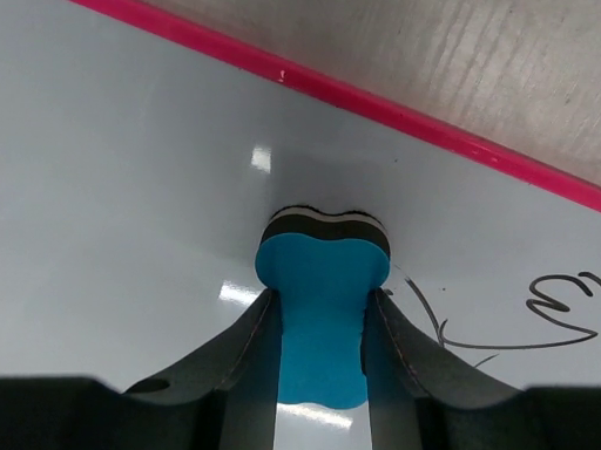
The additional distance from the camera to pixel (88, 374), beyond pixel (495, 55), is 78 millimetres.
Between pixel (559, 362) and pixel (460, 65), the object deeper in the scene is pixel (559, 362).
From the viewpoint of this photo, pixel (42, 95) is 144 millimetres away.
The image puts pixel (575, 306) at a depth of 154 millimetres.
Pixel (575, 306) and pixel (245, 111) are 132 millimetres apart.
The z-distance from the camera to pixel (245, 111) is 142 millimetres.
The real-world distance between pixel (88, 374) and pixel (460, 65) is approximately 197 millimetres.
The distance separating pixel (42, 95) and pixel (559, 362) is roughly 203 millimetres.
